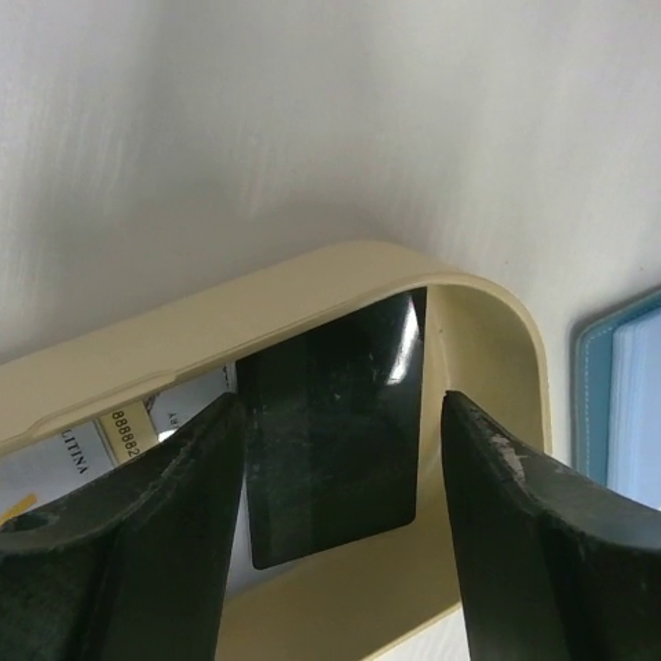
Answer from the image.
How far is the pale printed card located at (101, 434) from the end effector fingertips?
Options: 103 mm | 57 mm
57 mm
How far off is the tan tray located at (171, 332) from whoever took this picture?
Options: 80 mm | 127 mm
127 mm
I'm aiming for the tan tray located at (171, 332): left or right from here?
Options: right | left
left
